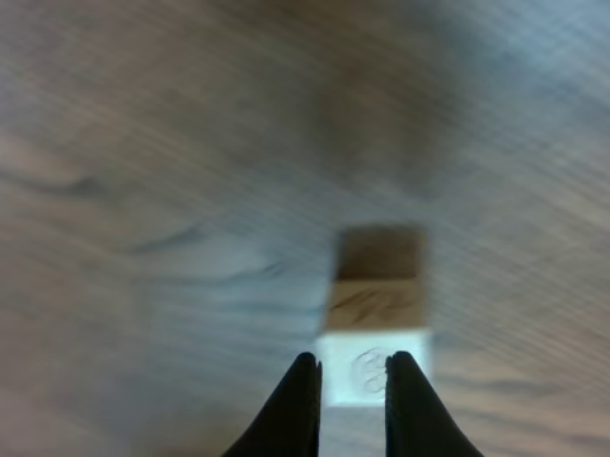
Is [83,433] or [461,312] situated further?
[83,433]

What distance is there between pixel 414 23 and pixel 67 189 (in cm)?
12.5

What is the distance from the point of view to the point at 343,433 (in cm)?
17.3

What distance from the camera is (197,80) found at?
12.6 centimetres

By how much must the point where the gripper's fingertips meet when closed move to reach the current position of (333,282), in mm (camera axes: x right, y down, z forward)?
(1, -15, 50)

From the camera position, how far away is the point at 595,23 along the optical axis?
0.099m

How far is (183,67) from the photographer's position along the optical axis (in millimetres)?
126

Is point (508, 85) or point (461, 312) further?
point (461, 312)

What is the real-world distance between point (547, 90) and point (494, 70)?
0.016 meters

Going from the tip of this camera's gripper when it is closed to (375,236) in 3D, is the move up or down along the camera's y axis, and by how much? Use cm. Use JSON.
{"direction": "up", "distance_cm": 3.1}

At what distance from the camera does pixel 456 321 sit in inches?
5.56

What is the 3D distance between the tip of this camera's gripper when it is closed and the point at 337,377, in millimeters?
32

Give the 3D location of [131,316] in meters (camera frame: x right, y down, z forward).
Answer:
(-0.067, 0.034, 0.168)

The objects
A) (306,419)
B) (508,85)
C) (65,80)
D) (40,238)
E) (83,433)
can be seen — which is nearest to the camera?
(306,419)

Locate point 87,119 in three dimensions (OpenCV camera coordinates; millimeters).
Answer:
(-69, -35, 138)

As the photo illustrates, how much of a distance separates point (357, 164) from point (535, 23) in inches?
2.40

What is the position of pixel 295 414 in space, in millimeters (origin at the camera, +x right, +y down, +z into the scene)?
(-1, 30, 67)

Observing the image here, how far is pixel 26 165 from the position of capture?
0.490 ft

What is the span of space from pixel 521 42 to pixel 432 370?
0.114 meters

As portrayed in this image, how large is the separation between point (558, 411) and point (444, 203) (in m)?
0.098

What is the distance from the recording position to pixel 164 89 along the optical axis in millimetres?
129

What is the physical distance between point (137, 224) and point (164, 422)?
9.6 cm

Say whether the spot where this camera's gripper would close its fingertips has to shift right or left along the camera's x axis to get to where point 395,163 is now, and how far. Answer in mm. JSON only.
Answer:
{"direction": "right", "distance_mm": 19}

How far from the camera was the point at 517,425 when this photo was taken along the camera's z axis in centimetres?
15.5

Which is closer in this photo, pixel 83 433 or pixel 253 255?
pixel 253 255

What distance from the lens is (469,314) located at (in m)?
0.139

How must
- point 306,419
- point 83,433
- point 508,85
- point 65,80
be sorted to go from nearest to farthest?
point 306,419
point 508,85
point 65,80
point 83,433
